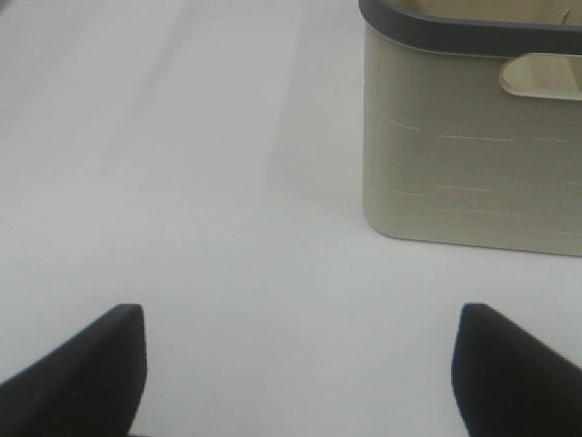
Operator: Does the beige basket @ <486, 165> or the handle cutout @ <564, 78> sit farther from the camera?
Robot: handle cutout
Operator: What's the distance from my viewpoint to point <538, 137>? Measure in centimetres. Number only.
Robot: 31.3
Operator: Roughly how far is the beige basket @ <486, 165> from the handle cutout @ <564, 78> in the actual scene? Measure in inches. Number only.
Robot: 9.2
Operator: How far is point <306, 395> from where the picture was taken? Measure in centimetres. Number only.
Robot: 35.1
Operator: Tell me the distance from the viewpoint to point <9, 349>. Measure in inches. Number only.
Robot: 14.8
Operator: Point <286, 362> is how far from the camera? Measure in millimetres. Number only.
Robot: 365
